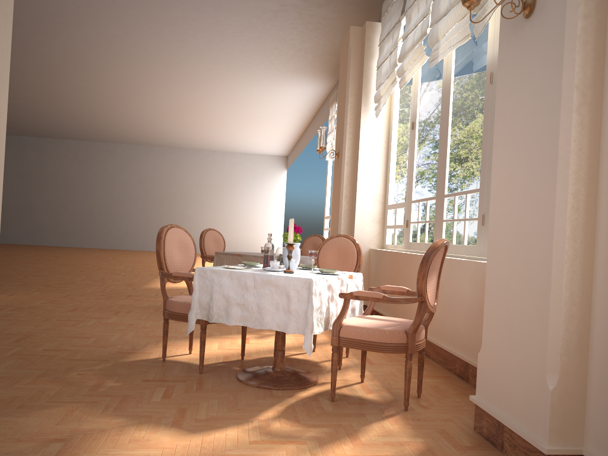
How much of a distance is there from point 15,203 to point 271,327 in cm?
1964

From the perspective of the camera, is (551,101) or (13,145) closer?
(551,101)

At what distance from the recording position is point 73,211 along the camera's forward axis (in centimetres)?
1968

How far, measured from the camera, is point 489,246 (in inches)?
99.5

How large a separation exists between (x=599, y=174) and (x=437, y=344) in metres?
2.20

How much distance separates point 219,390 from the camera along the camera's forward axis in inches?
117

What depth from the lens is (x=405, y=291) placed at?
3196 mm

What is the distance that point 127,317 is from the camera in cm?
517

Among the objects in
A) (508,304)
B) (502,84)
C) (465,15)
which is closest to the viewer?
(508,304)

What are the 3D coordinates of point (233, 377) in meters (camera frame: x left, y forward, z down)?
(0.44, 3.25, 0.89)

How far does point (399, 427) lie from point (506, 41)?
6.26ft

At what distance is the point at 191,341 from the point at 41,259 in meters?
10.3

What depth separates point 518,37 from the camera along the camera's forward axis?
237cm

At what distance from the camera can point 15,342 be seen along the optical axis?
12.7 ft

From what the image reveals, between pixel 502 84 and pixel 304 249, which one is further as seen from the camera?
pixel 304 249

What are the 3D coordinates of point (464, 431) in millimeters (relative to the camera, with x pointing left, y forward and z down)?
(-775, 2541, 953)

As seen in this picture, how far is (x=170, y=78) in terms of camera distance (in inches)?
429

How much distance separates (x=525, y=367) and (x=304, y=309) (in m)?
1.12

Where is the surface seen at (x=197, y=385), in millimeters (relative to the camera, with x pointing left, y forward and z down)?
(617, 3047, 875)

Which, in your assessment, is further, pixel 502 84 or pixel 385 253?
pixel 385 253

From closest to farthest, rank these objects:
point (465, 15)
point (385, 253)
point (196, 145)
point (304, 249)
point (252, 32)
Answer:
1. point (465, 15)
2. point (385, 253)
3. point (304, 249)
4. point (252, 32)
5. point (196, 145)

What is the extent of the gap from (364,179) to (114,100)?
922 centimetres

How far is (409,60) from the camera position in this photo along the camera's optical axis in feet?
15.8
